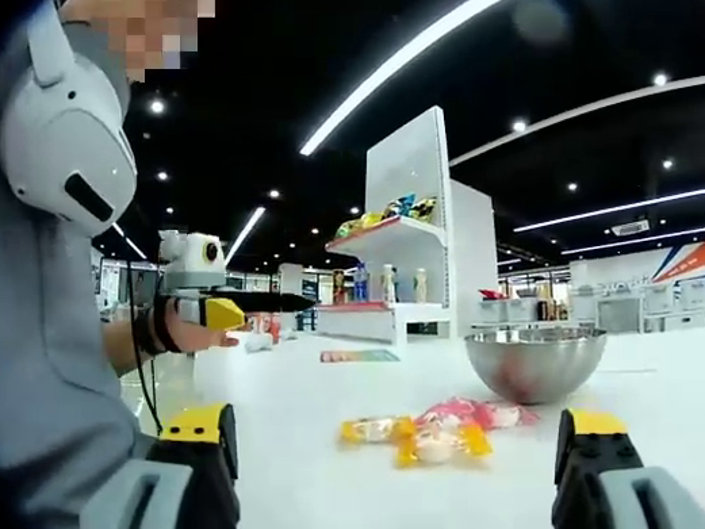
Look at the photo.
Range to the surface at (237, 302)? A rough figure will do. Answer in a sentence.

The distance from the camera to the surface at (237, 302) is 0.3 meters.

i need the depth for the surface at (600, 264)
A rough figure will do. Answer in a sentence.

The surface at (600, 264) lies at roughly 5.6 meters from the camera.

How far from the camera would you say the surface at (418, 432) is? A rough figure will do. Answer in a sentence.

In this image, the depth of the surface at (418, 432) is roughly 0.2 meters.

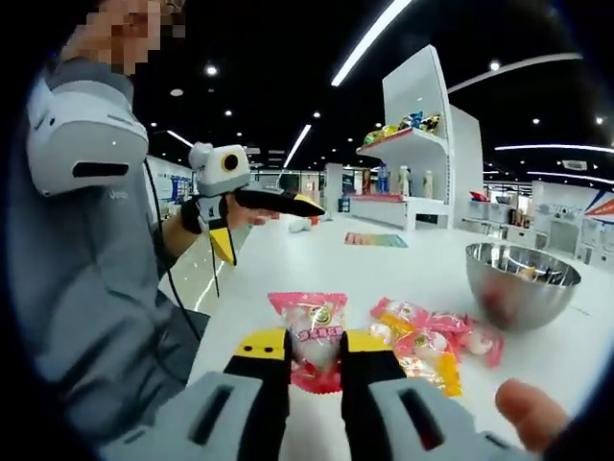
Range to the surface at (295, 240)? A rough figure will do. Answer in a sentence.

The distance from the camera to the surface at (295, 240) is 0.7 meters.

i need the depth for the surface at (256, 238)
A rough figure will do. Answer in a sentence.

The surface at (256, 238) lies at roughly 0.7 meters from the camera.

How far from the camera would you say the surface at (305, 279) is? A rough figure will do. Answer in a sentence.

In this image, the depth of the surface at (305, 279) is roughly 0.4 meters.

